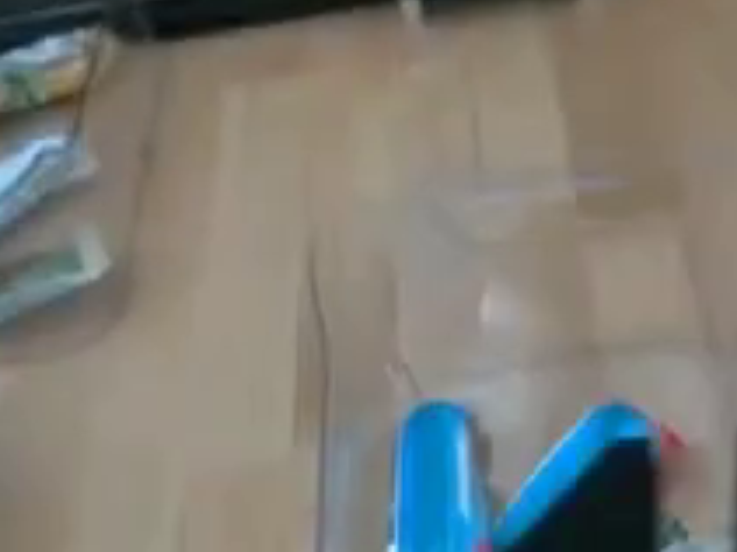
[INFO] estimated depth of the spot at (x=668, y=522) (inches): 17.0
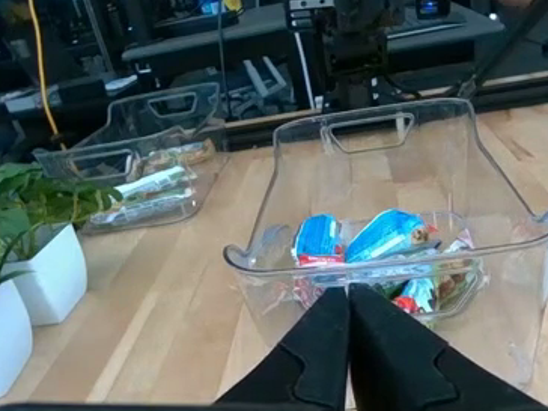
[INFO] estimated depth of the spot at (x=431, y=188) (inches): 20.3
